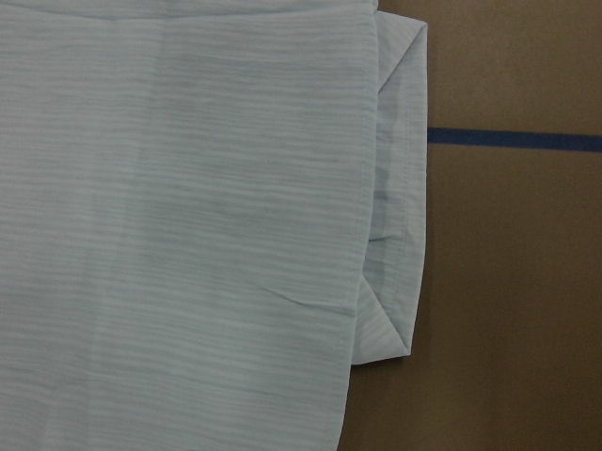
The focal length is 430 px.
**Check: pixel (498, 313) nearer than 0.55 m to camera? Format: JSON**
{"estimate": true}

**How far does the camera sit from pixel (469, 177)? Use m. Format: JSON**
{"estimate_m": 0.255}

